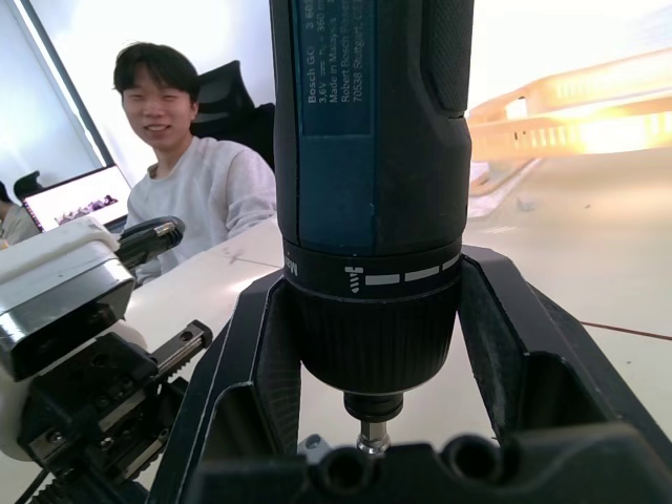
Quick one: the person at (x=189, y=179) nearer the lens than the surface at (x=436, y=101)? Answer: no
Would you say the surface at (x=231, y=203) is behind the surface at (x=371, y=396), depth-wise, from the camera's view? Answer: yes
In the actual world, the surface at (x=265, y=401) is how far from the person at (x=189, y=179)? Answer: approx. 37.4 inches
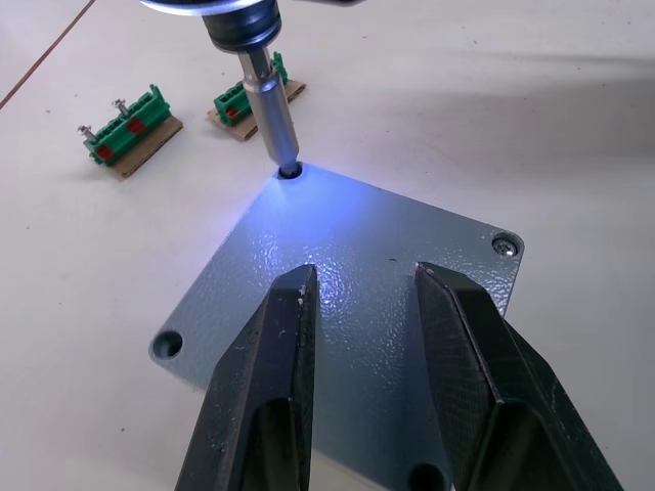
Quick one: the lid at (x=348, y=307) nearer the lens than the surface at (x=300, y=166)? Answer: yes
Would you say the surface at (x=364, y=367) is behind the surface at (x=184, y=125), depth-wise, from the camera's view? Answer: no
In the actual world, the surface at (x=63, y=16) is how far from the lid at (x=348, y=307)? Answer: approx. 13.3 inches
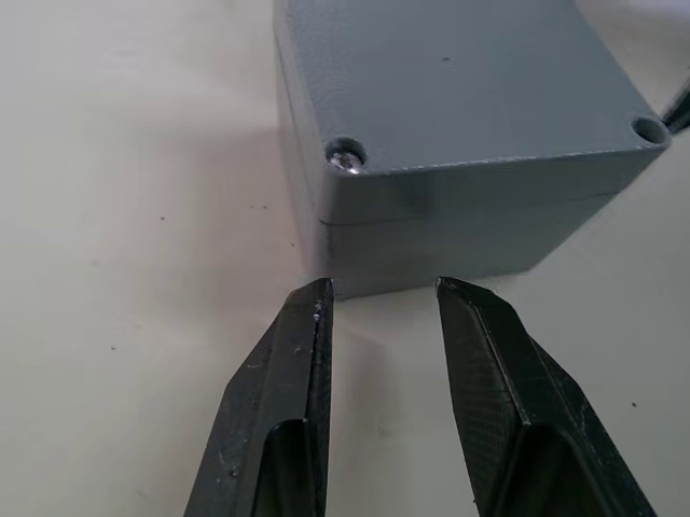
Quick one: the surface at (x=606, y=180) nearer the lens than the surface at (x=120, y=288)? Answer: yes
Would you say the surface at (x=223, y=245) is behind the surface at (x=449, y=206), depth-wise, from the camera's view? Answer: yes
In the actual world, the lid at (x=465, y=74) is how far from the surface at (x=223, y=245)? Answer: approx. 3.2 inches
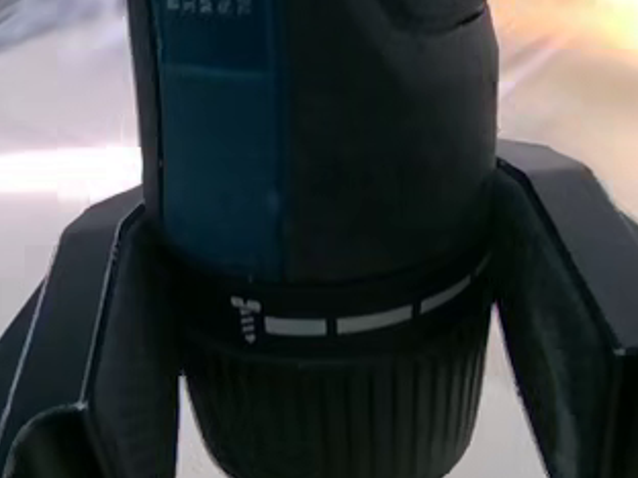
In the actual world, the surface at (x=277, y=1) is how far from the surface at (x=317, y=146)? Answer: approx. 0.5 inches
